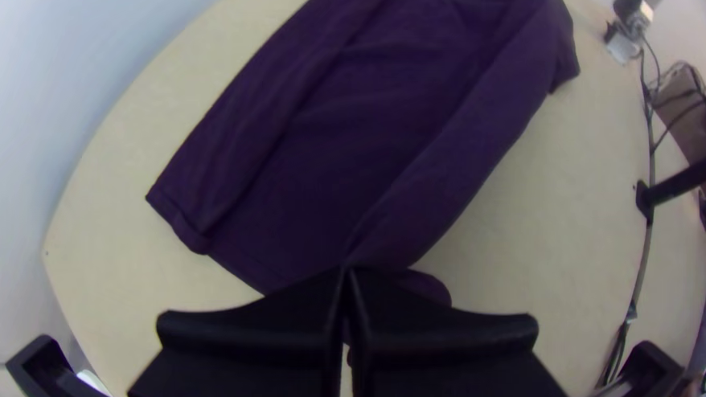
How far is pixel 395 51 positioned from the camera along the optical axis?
0.910 feet

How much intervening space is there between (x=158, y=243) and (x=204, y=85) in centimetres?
20.0

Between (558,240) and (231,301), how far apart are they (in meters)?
0.314

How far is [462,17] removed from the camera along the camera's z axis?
0.930ft

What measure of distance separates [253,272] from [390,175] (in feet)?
0.477

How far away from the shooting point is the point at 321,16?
0.915 ft

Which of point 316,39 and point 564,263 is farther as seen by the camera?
point 316,39

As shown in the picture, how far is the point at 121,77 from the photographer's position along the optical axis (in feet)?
1.022

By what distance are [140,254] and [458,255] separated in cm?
32.3

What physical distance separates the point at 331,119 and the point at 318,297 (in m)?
0.213

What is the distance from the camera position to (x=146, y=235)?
9.47 inches

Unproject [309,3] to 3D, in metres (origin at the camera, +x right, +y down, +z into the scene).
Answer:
(-0.051, -0.242, 0.280)

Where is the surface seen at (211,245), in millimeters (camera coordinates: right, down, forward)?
(-129, 43, 229)

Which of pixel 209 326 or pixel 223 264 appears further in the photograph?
pixel 223 264

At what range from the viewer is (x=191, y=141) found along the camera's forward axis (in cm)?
25.3

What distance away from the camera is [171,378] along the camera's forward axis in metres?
0.031

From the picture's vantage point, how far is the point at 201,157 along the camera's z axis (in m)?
0.245

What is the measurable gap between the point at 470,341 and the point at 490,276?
0.206 metres

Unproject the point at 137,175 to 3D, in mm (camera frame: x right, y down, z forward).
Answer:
(-262, -29, 263)

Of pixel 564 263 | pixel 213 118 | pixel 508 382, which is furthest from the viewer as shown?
pixel 213 118

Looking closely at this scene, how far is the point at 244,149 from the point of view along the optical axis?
244 millimetres

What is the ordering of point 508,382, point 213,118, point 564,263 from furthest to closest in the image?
point 213,118 → point 564,263 → point 508,382
